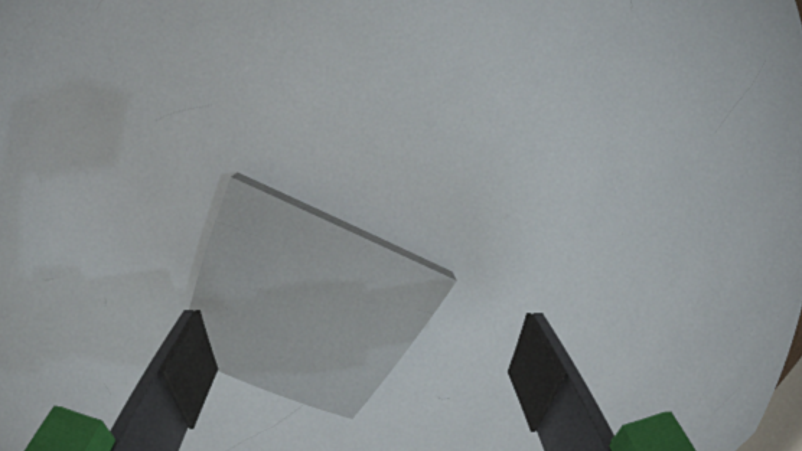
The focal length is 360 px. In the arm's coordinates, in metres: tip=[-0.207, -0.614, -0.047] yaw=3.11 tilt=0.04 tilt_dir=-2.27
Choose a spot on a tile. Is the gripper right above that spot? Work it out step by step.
Tile: at (309, 298)
Going straight down, the gripper lands at: (361, 303)
Gap right in the image ≈ -0.016 m
Gap up in the image ≈ 0.001 m
Image right, in the arm's axes = (cos(yaw), sin(yaw)) = (cos(3.11), sin(3.11)) = (-1.000, 0.032)
Image up, in the arm's axes = (-sin(yaw), cos(yaw)) = (-0.032, -1.000)
Move = gap right × image right + gap up × image up = -0.016 × (-1.000, 0.032) + 0.001 × (-0.032, -1.000) = (0.016, -0.002) m
Target = tip + move = (-0.207, -0.614) + (0.016, -0.002) = (-0.191, -0.616) m
Length of the move = √(0.016² + (-0.002)²) = 0.016 m
Lined up (within 0.02 m)? 0.016 < 0.02, so yes
